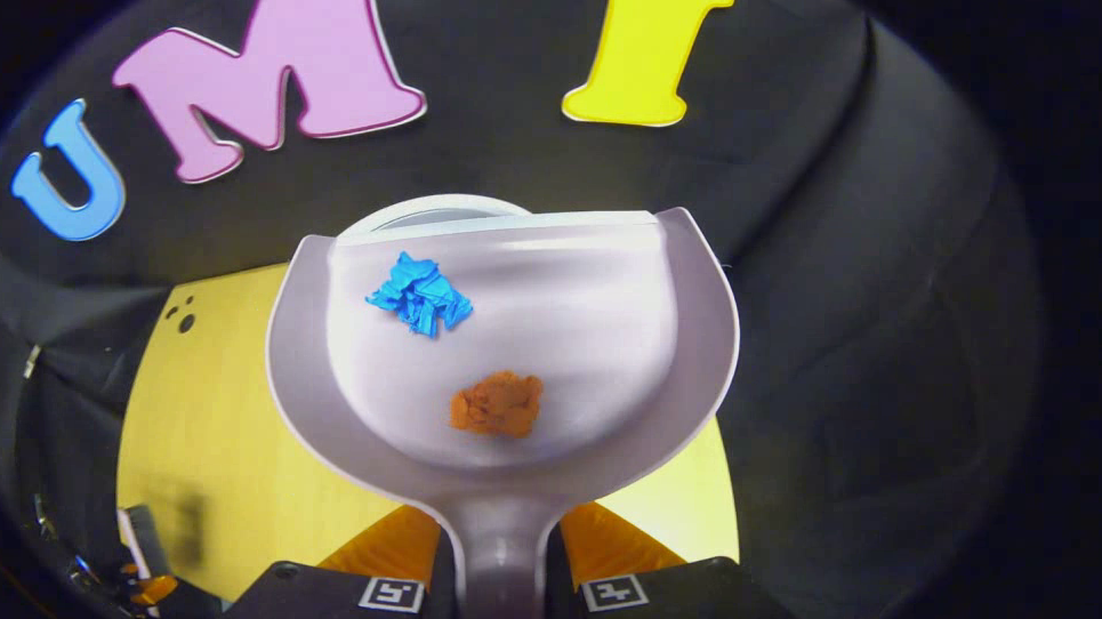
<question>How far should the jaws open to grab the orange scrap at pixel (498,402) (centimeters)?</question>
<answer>3.6 centimeters.</answer>
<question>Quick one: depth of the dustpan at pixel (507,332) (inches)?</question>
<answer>6.4 inches.</answer>
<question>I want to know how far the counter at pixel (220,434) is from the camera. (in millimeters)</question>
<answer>444 millimeters.</answer>
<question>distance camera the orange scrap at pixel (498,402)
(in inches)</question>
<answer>5.9 inches.</answer>
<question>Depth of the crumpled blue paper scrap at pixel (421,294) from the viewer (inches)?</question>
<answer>6.5 inches.</answer>
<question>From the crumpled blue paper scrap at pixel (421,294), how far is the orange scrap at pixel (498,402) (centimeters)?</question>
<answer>6.5 centimeters.</answer>
